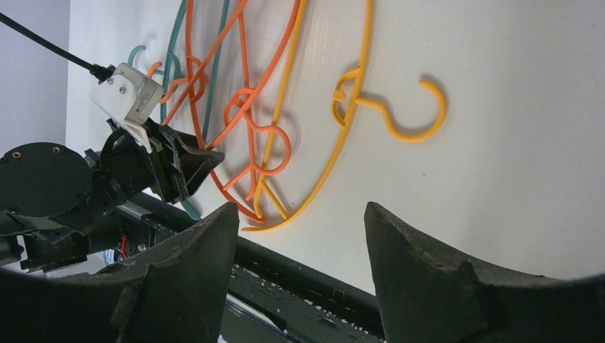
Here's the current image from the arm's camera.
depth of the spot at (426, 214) ~11.7 inches
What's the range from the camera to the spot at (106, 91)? ~10.6 inches
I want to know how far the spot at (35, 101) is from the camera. ~26.0 inches
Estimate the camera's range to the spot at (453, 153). ~11.0 inches
